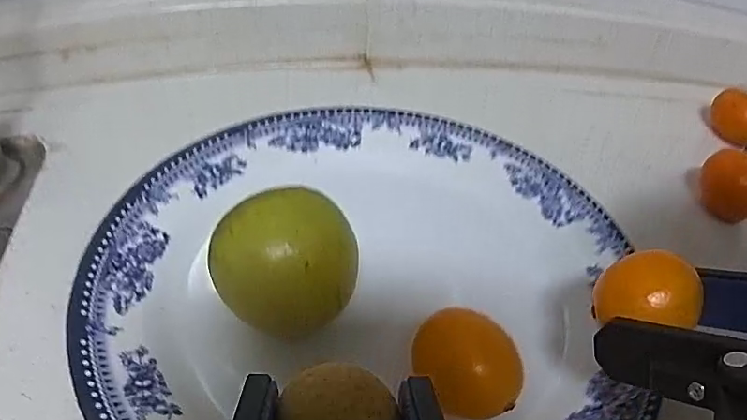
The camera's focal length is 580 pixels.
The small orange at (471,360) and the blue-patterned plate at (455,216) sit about 4 inches from each other.
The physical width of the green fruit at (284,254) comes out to 2 inches.
